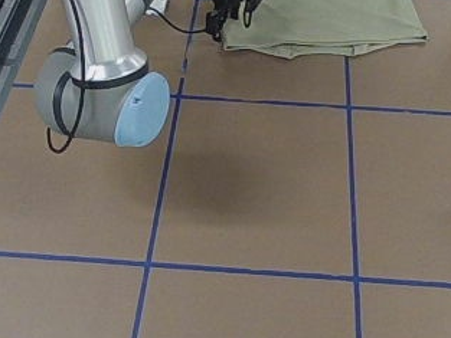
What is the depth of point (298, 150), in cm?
116.6
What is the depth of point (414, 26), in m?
1.37
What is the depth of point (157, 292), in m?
0.99
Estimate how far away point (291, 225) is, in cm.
106.6
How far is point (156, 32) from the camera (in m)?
1.37
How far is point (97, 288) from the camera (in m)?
0.99
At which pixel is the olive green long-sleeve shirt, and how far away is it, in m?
(311, 5), 1.425 m
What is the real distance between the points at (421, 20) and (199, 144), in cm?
67.9
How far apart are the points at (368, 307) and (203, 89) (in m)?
0.60
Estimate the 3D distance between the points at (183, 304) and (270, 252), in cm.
18.9
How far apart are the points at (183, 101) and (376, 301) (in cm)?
60.3
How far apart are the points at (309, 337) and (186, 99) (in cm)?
58.5
